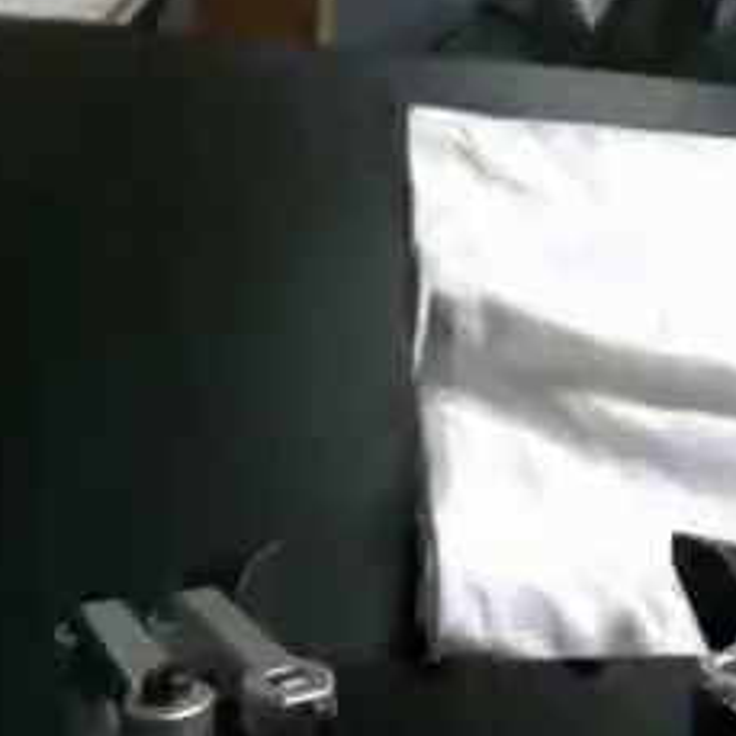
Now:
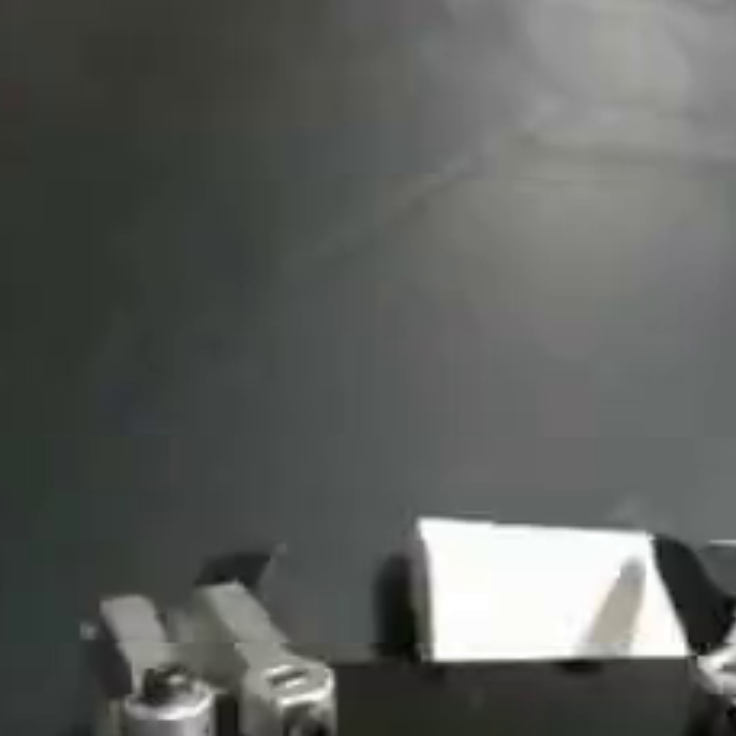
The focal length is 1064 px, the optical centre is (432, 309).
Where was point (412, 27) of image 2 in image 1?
[306, 114]
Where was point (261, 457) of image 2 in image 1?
[162, 380]
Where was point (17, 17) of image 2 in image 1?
out of view
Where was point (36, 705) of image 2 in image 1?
out of view
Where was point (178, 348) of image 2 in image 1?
[98, 319]
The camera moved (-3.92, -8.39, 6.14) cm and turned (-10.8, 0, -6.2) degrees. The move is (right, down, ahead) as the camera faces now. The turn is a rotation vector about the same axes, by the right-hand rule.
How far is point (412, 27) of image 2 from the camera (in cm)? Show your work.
Same point in image 1: (306, 114)
Lens distortion: small
With the camera's turn undone = (306, 114) rotated by (10.8, 0, 6.2) degrees = (333, -117)
Disparity in y = -117 - 27 = -144 px
Pixels from centre = -117 - 309 = -426 px
Depth = (focal length × move down - pixels from centre × move ahead) / disparity = (1064 × (-8.39) - (-426) × 6.14) / (-144) = (-8926.96 - (-2615.64)) / (-144) = -6311.32 / (-144) = 43.8 cm
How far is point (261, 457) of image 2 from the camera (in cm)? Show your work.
Same point in image 1: (162, 380)
Lens distortion: small
With the camera's turn undone = (162, 380) rotated by (10.8, 0, 6.2) degrees = (165, 149)
Disparity in y = 149 - 457 = -308 px
Pixels from centre = 149 - 309 = -160 px
Depth = (focal length × move down - pixels from centre × move ahead) / disparity = (1064 × (-8.39) - (-160) × 6.14) / (-308) = (-8926.96 - (-982.4)) / (-308) = -7944.56 / (-308) = 25.8 cm
